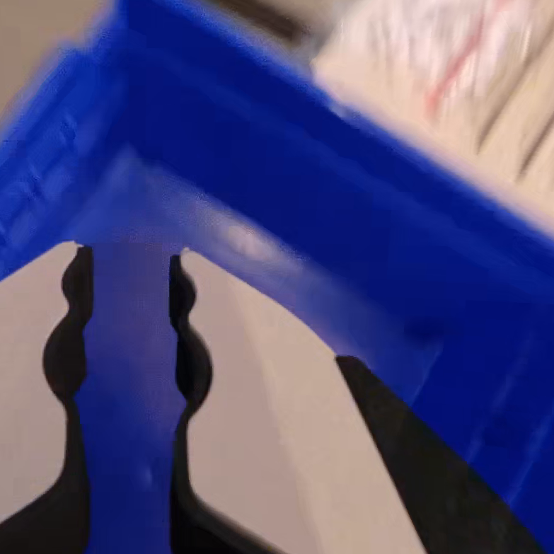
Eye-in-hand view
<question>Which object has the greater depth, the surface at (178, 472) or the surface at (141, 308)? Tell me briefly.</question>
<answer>Farther: the surface at (141, 308)</answer>
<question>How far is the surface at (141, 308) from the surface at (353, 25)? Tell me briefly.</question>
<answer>Just about 19.4 cm.</answer>
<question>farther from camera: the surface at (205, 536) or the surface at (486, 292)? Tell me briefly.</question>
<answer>The surface at (486, 292).</answer>
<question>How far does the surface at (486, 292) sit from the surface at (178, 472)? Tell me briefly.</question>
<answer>Around 20.4 cm.</answer>
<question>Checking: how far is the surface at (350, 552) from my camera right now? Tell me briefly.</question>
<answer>Its depth is about 6.8 cm.</answer>
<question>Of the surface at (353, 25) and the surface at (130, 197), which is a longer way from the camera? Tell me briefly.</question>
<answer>It would be the surface at (353, 25).</answer>
